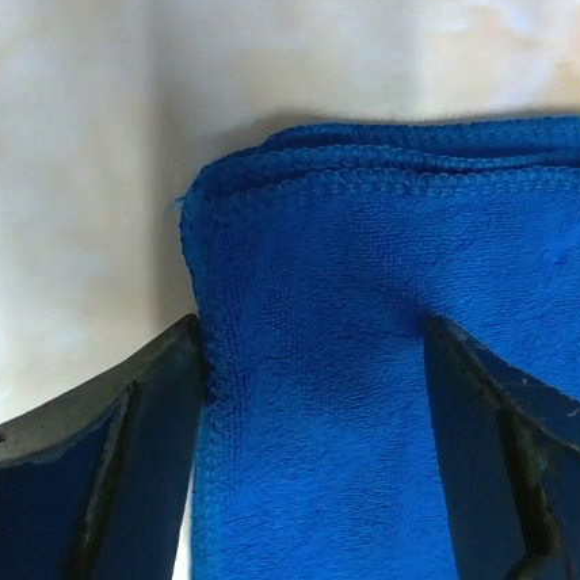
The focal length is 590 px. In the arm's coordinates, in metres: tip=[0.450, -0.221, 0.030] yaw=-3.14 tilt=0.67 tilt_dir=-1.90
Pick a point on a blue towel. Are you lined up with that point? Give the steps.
Blue towel: at (510, 226)
Spot straight below the gripper: (313, 329)
Offset right in the picture ~ 0.054 m
Offset up in the picture ~ 0.024 m
Picture right, in the arm's axes = (cos(yaw), sin(yaw)) = (cos(-3.14), sin(-3.14)) = (-1.000, -0.002)
Picture up, in the arm's axes = (-sin(yaw), cos(yaw)) = (0.002, -1.000)
Move = offset right * picture right + offset up * picture up = 0.054 * (-1.000, -0.002) + 0.024 * (0.002, -1.000) = (-0.054, -0.024) m
New position = tip + move = (0.450, -0.221) + (-0.054, -0.024) = (0.396, -0.245) m
Distance to move = sqrt((-0.054)**2 + (-0.024)**2) = 0.059 m
Lined up (within 0.02 m)? 0.059 >= 0.02, so no
